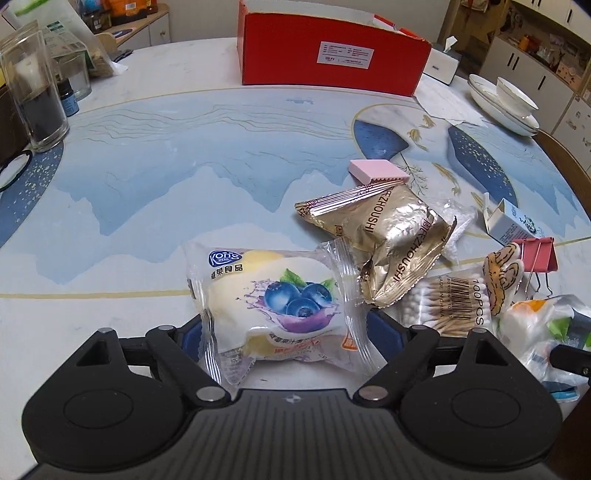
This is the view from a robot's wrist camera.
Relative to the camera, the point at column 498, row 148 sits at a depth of 35.4 centimetres.
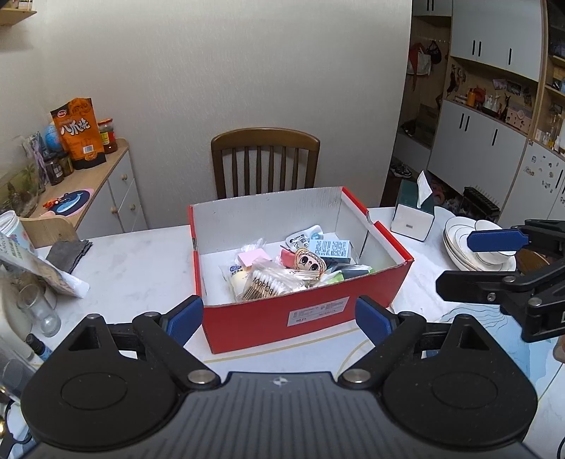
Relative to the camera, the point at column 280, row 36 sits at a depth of 83.5 centimetres.
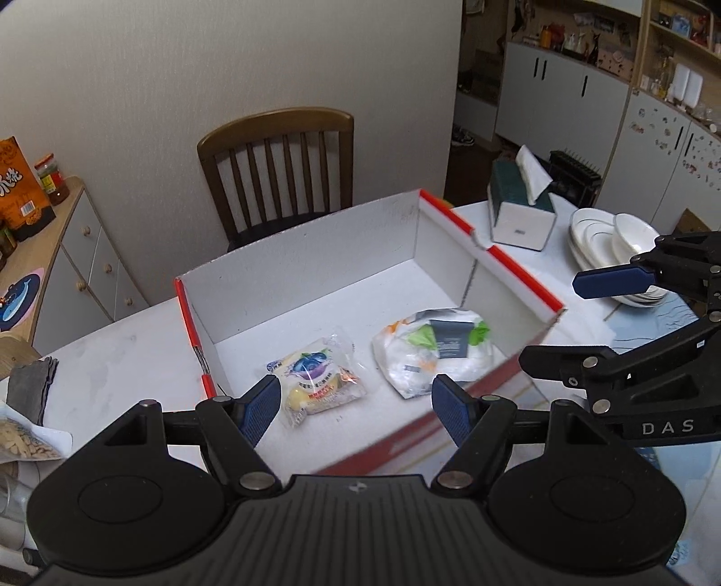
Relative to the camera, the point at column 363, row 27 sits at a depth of 76.5 centimetres.
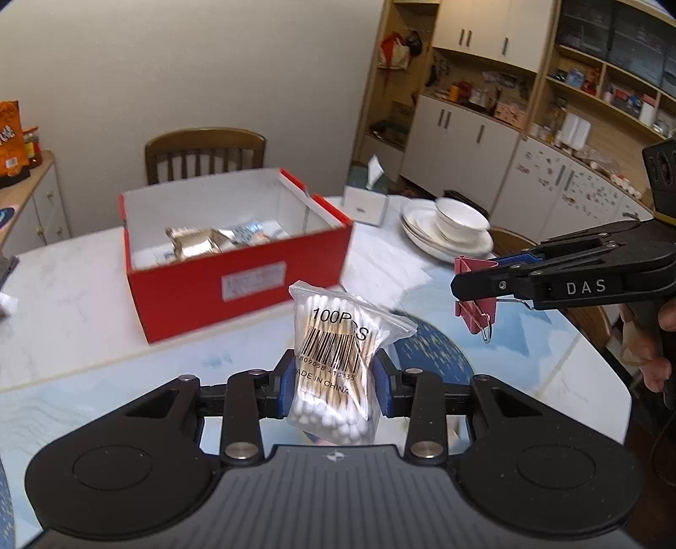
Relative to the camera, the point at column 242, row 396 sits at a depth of 8.7 centimetres.
